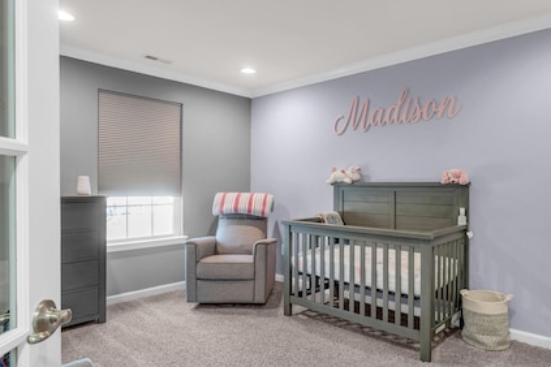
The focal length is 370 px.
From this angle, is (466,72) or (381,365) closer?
(381,365)

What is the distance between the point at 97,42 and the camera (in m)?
3.44

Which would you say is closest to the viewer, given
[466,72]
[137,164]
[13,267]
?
[13,267]

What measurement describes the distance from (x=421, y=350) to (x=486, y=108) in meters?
1.90

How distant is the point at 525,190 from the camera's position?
254cm

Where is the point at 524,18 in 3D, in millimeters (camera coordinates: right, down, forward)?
(1808, -1197, 2503)

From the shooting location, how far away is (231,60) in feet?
12.2

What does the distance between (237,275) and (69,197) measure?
151cm

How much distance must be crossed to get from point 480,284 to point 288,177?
2384 millimetres

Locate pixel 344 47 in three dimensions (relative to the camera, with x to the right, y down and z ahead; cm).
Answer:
(62, -120, 324)

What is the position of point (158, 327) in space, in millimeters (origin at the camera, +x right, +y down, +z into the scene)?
(-937, 1179, 3131)

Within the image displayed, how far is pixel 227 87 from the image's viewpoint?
15.1 feet

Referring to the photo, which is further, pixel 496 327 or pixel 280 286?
pixel 280 286

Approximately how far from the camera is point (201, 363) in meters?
2.45

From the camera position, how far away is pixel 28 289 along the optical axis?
29.4 inches

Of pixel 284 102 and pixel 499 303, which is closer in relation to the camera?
pixel 499 303

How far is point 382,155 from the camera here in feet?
11.4

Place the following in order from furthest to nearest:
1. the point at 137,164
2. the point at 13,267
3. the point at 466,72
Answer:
the point at 137,164 > the point at 466,72 > the point at 13,267

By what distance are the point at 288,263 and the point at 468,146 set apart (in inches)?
72.0

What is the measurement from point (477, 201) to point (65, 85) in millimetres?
3703

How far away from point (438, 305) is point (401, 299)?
28 centimetres

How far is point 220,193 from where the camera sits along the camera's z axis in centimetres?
440

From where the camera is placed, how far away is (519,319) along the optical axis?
2.57m
